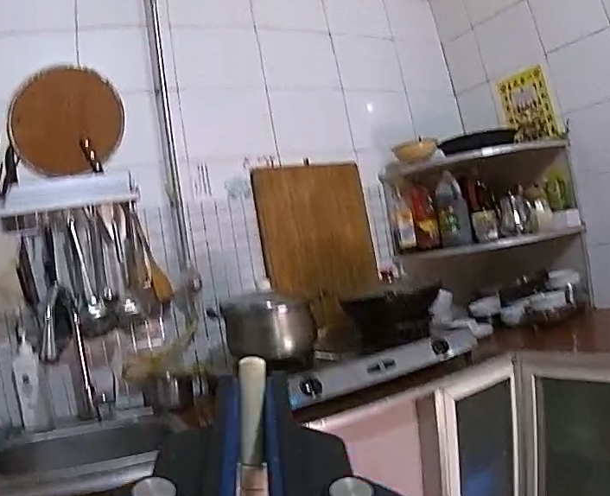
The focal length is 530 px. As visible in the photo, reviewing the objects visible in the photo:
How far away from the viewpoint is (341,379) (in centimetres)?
126.0

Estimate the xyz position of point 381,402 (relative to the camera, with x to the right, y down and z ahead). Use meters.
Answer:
(0.187, 0.365, 1.227)

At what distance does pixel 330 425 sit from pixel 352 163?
106.9cm

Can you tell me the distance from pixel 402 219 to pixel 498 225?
36.4 centimetres

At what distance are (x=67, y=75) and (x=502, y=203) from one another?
1521mm

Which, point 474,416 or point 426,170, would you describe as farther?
point 426,170

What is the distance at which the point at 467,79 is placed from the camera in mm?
2205

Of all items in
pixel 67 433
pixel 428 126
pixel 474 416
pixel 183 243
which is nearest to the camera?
pixel 67 433

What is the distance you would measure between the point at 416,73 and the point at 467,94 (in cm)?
24.9

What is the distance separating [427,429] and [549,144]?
3.634 feet

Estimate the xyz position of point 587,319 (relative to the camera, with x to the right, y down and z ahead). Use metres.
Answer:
(0.977, 0.240, 1.641)

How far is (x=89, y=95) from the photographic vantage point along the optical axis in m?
1.507

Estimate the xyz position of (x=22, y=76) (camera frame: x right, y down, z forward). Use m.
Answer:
(-0.866, -0.541, 1.429)

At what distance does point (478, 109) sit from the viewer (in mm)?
2179

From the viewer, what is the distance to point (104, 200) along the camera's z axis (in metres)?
1.456

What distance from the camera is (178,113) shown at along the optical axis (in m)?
1.660

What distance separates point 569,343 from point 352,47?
4.530 feet

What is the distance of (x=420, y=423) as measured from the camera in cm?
131.5

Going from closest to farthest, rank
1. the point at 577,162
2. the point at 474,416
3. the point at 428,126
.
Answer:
1. the point at 474,416
2. the point at 577,162
3. the point at 428,126

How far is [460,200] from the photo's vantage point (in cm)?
190.6

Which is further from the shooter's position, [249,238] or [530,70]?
[530,70]

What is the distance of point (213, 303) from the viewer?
1636 millimetres

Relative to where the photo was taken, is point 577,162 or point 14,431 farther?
point 577,162
